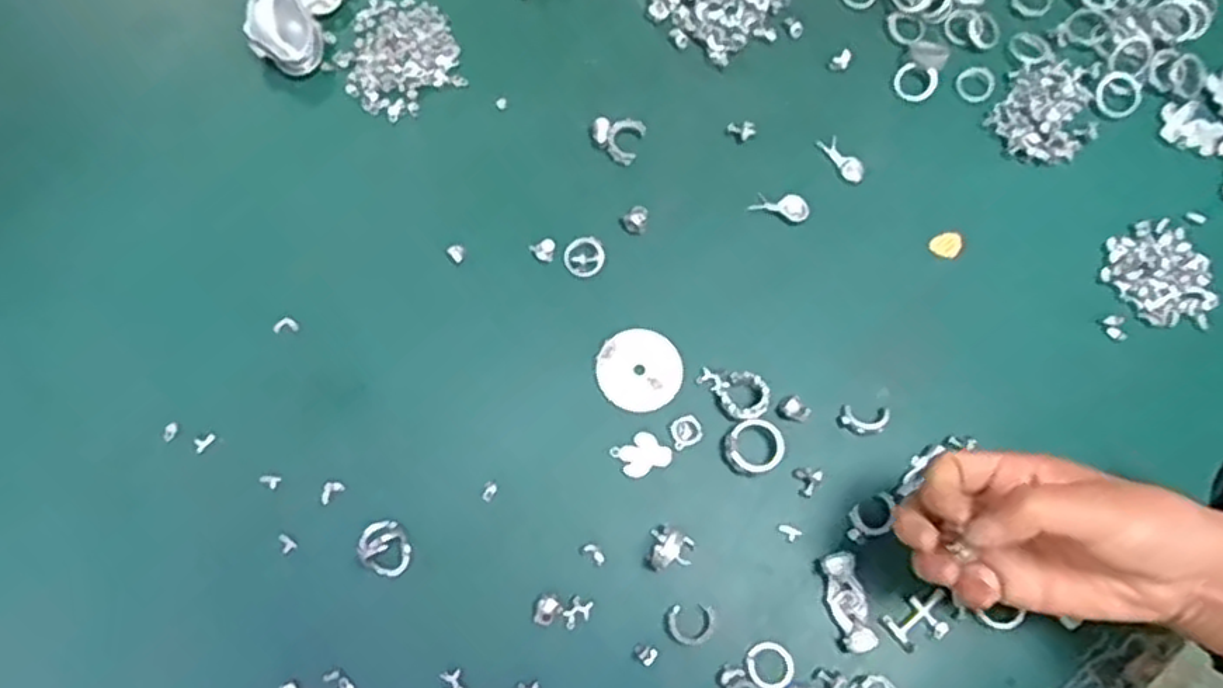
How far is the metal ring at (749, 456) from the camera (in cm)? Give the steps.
Endpoints: (721, 446), (786, 447)
Real size ~ 3.2 cm
Size in the image = sqrt((786 - 721)**2 + (447 - 446)**2) = 65 px
Focal length ~ 870 px
Depth = focal length * real size / size in the image = 870 * 3.2 / 65 = 42.8 cm
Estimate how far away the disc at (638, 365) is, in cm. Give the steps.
Endpoints: (593, 370), (684, 370)
Real size ~ 4.6 cm
Size in the image = 684 - 593 = 91 px
Depth = focal length * real size / size in the image = 870 * 4.6 / 91 = 44.0 cm
